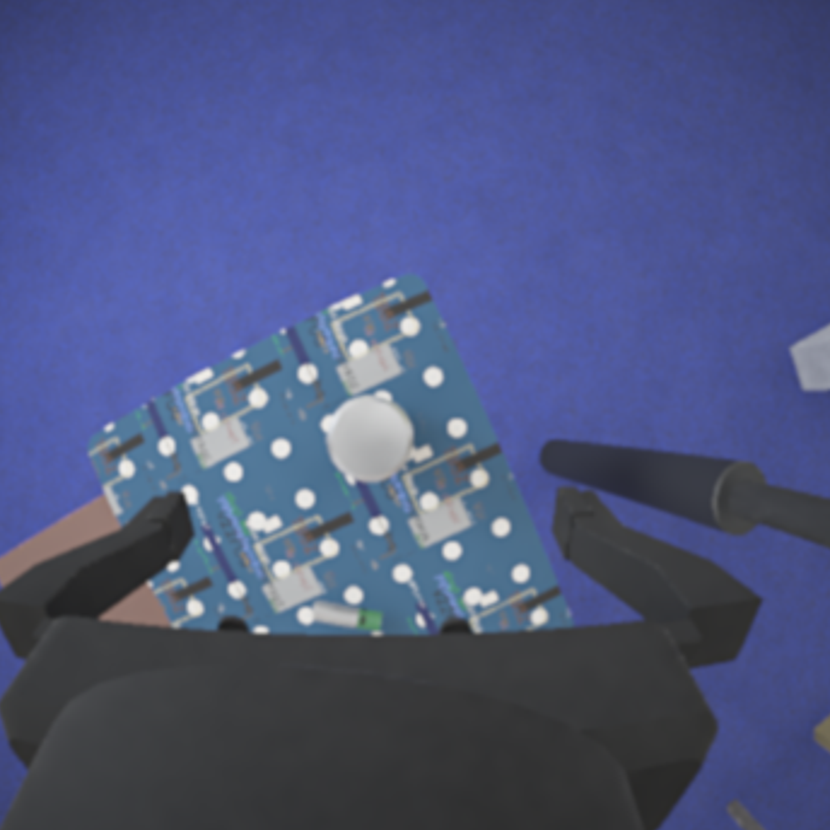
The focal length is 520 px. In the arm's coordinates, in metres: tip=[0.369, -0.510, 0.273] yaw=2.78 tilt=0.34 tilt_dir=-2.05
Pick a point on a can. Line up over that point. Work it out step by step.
Can: pixel (370, 437)
Spot straight below the gripper: (378, 452)
Gap right in the image ≈ -0.006 m
Gap up in the image ≈ 0.011 m
Image right, in the arm's axes = (cos(yaw), sin(yaw)) = (cos(2.78), sin(2.78)) = (-0.935, 0.354)
Image up, in the arm's axes = (-sin(yaw), cos(yaw)) = (-0.354, -0.935)
Move = gap right × image right + gap up × image up = -0.006 × (-0.935, 0.354) + 0.011 × (-0.354, -0.935) = (0.002, -0.012) m
New position = tip + move = (0.369, -0.510) + (0.002, -0.012) = (0.371, -0.522) m
Length of the move = √(0.002² + (-0.012)²) = 0.012 m
Lined up before moving (within 0.02 m)? 0.012 < 0.02, so yes
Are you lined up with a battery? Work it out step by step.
Battery: pixel (346, 616)
Spot straight below the gripper: (378, 452)
Gap right in the image ≈ -0.039 m
Gap up in the image ≈ -0.171 m
Image right, in the arm's axes = (cos(yaw), sin(yaw)) = (cos(2.78), sin(2.78)) = (-0.935, 0.354)
Image up, in the arm's axes = (-sin(yaw), cos(yaw)) = (-0.354, -0.935)
Move = gap right × image right + gap up × image up = -0.039 × (-0.935, 0.354) + (-0.171) × (-0.354, -0.935) = (0.097, 0.146) m
New position = tip + move = (0.369, -0.510) + (0.097, 0.146) = (0.466, -0.364) m
Length of the move = √(0.097² + 0.146²) = 0.175 m
Lined up (within 0.02 m)? 0.175 ≥ 0.02, so no
